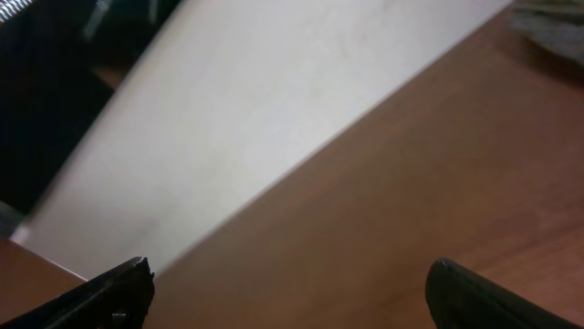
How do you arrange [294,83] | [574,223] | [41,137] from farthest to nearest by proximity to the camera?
[41,137], [294,83], [574,223]

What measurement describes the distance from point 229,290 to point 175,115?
1.238 ft

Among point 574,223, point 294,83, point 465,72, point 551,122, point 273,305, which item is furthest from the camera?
point 294,83

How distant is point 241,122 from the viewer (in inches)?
25.23

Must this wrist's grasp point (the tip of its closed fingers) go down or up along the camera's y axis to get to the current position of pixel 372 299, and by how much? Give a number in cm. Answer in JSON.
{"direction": "down", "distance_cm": 9.9}

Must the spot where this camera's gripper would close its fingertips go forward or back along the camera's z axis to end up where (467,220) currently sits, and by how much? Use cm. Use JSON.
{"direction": "forward", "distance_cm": 17.8}

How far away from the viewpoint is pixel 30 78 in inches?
24.68

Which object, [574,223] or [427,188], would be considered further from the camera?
[427,188]

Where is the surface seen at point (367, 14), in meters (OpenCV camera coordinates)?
(0.137, -0.262, 0.519)

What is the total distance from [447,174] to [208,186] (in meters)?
0.56

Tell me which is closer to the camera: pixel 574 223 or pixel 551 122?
pixel 574 223

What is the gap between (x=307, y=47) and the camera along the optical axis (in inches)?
21.84

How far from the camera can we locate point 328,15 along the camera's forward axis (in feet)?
1.72

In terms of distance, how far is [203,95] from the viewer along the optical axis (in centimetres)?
61.5

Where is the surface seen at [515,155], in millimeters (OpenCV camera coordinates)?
(217, -7, 282)

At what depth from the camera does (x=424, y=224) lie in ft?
1.00

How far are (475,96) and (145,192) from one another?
29.06 inches

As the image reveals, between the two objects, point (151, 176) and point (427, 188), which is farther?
point (151, 176)

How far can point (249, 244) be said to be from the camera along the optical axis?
576mm

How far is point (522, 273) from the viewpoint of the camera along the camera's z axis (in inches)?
8.35

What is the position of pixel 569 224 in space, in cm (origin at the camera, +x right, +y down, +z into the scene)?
(20.2, 4.4, 21.2)

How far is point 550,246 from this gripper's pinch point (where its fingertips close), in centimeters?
22.3

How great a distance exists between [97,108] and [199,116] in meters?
0.23

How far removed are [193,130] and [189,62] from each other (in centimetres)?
14.7

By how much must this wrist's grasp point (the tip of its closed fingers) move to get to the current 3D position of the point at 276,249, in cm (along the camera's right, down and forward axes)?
(-2.0, 10.7, 39.2)

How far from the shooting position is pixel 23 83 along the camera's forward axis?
635mm

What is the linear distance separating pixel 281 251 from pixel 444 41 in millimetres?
469
